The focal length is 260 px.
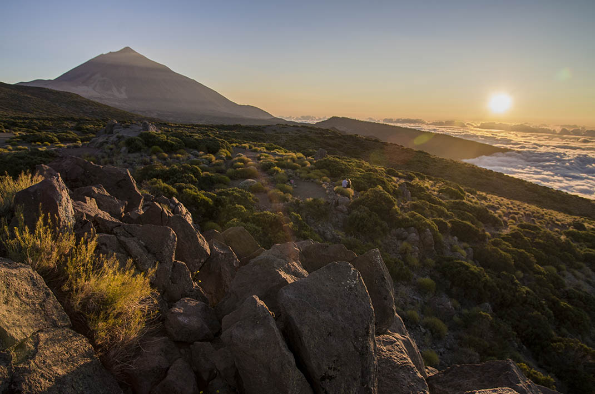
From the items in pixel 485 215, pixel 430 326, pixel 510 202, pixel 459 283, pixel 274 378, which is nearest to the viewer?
pixel 274 378

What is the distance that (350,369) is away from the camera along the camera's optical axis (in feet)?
13.2

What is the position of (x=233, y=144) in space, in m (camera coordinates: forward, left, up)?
(41.22, 9.98, 8.28)

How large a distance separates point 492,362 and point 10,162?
24903 millimetres

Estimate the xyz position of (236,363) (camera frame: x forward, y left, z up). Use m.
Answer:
(4.05, 0.95, -2.56)

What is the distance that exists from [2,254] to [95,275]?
1.49m

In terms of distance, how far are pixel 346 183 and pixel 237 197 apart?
9865mm

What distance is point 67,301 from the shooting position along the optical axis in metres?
3.95

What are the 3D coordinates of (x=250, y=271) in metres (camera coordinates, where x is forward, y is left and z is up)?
(5.97, 1.07, -1.69)

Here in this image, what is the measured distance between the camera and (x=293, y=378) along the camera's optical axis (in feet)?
12.3

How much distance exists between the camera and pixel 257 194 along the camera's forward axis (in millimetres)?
18703

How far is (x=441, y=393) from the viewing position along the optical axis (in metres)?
5.27

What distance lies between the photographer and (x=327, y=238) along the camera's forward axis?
15625 mm

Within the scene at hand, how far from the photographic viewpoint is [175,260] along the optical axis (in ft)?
20.8

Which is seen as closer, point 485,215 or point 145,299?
point 145,299

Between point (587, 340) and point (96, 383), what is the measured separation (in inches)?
811

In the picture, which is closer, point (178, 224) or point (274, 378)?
point (274, 378)

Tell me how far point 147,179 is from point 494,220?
29421mm

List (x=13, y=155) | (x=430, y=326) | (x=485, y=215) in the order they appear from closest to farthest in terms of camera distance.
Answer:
(x=430, y=326) < (x=13, y=155) < (x=485, y=215)

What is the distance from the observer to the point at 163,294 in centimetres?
559

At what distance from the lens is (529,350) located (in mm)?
11977

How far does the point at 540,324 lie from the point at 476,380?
1141 cm

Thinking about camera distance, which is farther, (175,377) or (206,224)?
(206,224)
